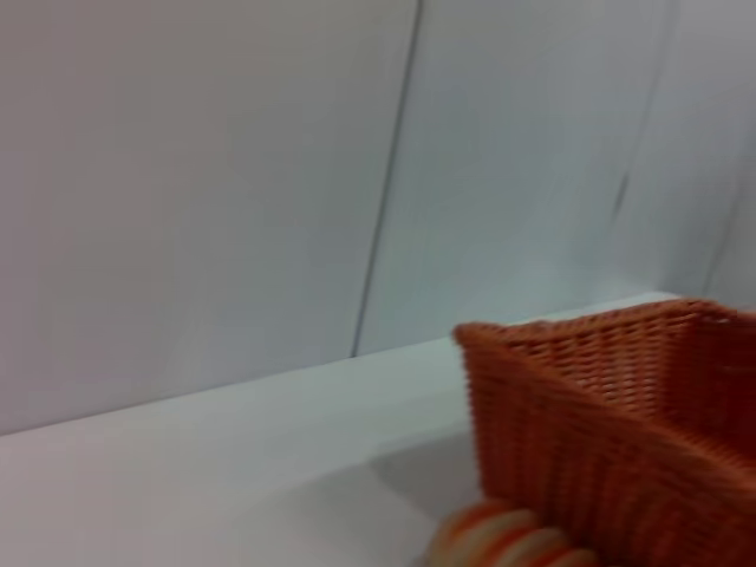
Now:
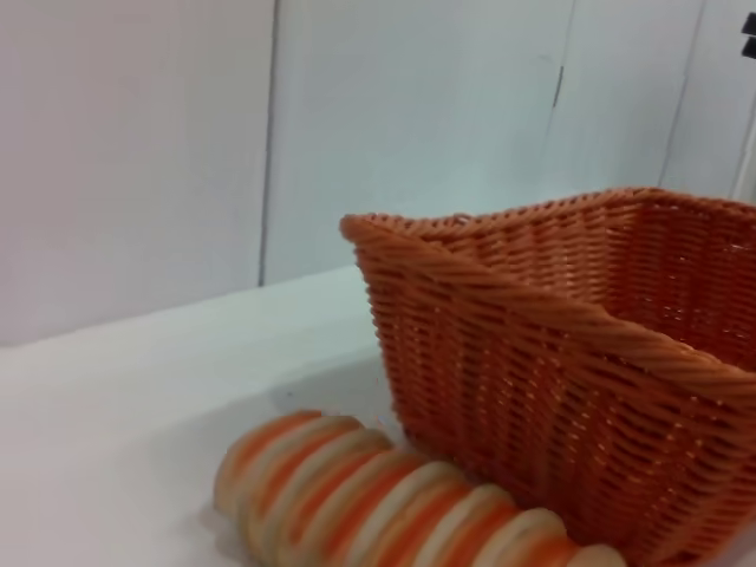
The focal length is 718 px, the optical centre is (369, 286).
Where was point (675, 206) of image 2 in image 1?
[724, 319]
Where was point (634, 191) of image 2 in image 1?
[689, 303]
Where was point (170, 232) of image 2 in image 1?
[290, 311]
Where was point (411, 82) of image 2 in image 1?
[494, 188]
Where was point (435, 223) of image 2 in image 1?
[522, 330]
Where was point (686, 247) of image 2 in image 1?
[733, 357]
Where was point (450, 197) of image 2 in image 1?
[517, 285]
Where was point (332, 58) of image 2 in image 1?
[432, 171]
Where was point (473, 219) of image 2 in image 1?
[552, 325]
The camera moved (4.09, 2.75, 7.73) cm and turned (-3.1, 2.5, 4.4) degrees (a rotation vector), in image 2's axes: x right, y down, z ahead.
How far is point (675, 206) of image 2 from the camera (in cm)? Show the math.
In image 1: (724, 319)
Lens distortion: small
Without the rotation = (724, 319) rotated by (3.1, -2.5, -4.4) degrees = (686, 254)
Shift in y = 254 - 206 = 48 px
Pixels from centre = 254 - 286 = -32 px
Depth = (focal length · move down - pixels from centre · move ahead) / shift = (718 · 2.75 - (-32) · 7.73) / 48 = (1974.5 - (-247.36)) / 48 = 2221.86 / 48 = 46.3 cm
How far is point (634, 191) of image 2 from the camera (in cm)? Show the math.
In image 1: (689, 303)
Lens distortion: small
Without the rotation = (689, 303) rotated by (3.1, -2.5, -4.4) degrees = (651, 241)
Shift in y = 241 - 191 = 50 px
Pixels from centre = 241 - 286 = -45 px
Depth = (focal length · move down - pixels from centre · move ahead) / shift = (718 · 2.75 - (-45) · 7.73) / 50 = (1974.5 - (-347.85)) / 50 = 2322.35 / 50 = 46.4 cm
